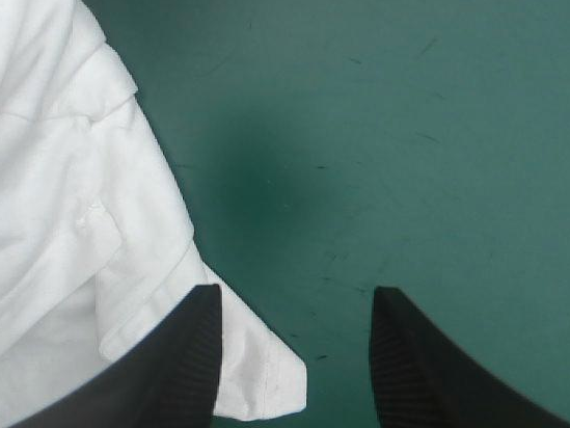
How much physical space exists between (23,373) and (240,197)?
135mm

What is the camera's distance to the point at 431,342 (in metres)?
0.093

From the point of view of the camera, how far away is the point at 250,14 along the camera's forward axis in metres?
0.243

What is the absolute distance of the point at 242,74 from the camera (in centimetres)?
24.7

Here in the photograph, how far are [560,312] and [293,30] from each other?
0.670ft

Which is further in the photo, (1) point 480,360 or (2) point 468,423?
(1) point 480,360

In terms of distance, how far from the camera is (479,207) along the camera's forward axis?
0.266 m

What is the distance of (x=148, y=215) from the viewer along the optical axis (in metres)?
0.249

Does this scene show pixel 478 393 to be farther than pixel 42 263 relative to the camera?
No

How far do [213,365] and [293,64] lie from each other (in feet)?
0.568

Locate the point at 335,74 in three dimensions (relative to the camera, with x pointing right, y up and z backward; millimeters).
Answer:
(25, 69, -250)

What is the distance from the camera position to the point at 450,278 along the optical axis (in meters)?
0.271

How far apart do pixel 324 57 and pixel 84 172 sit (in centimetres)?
12.7

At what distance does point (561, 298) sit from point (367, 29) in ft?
0.576

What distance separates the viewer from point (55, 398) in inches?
10.33

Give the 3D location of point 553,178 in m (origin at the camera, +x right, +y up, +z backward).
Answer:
(0.140, 0.019, -0.267)

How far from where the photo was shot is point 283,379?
269 mm

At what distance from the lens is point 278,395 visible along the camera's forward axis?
0.881 ft

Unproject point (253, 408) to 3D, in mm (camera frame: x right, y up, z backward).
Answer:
(-16, -98, -266)

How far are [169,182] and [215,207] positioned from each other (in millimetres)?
25
